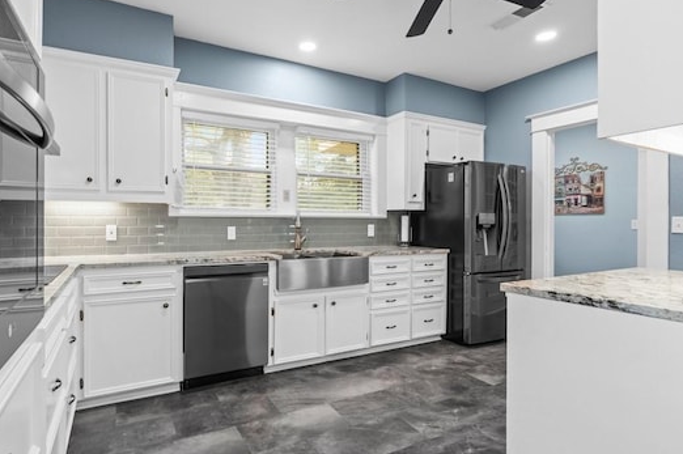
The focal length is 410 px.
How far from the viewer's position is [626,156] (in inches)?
213

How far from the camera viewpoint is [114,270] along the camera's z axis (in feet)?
8.45

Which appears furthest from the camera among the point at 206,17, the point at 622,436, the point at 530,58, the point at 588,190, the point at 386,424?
the point at 588,190

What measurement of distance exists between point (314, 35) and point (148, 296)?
8.30 feet

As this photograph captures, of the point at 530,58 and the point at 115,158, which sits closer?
the point at 115,158

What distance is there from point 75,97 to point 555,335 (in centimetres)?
308

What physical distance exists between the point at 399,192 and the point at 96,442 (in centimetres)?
339

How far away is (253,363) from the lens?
309 cm

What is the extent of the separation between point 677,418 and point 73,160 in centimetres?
324

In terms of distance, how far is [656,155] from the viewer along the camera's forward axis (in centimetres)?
251

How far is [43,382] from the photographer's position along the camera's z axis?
1.23 metres

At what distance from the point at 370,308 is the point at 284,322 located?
871mm

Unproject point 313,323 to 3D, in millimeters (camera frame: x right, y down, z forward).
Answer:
(-244, 810, 3415)

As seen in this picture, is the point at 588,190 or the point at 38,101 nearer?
the point at 38,101

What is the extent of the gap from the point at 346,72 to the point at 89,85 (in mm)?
2541

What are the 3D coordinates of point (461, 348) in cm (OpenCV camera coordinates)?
(115, 117, 404)

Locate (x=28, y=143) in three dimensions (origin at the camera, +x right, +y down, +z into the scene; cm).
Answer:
(-74, -20, 91)

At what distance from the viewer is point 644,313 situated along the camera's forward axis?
1197 millimetres

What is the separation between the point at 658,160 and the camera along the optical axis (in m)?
2.49

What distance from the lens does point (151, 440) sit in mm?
2206

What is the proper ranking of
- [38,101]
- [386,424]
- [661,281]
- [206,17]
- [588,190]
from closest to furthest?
1. [38,101]
2. [661,281]
3. [386,424]
4. [206,17]
5. [588,190]

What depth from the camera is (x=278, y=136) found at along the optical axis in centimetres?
394
